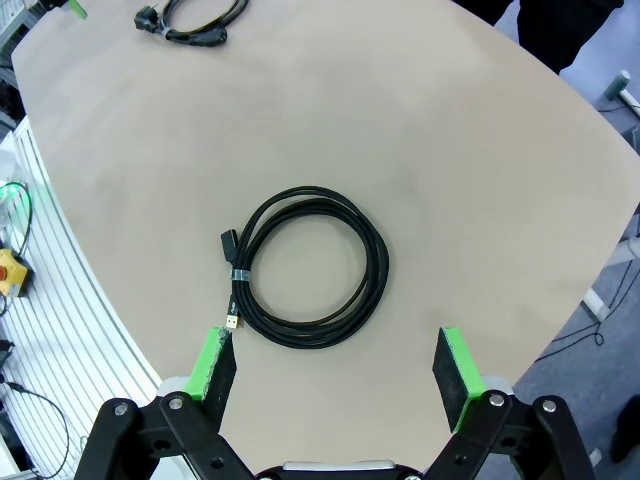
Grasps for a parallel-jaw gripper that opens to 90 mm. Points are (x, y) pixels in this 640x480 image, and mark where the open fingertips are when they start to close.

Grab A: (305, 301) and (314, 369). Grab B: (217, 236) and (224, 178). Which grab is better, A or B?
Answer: A

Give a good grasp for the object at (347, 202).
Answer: [[218, 282], [272, 280]]

